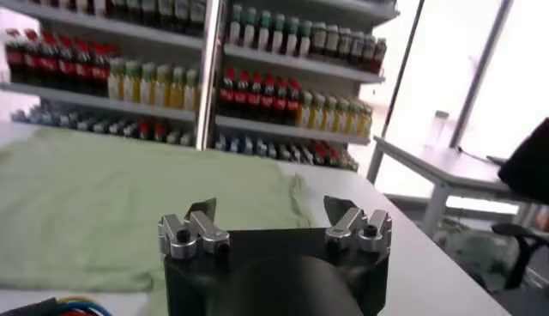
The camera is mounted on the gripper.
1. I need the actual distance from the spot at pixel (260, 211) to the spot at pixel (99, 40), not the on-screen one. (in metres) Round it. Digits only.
1.63
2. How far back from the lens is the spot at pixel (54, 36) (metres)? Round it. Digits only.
1.35
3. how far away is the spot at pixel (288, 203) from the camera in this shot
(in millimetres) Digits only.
546
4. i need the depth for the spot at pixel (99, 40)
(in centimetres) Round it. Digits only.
157
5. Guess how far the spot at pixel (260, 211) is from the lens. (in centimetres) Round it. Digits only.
49
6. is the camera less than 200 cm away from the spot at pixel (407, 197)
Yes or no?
No.
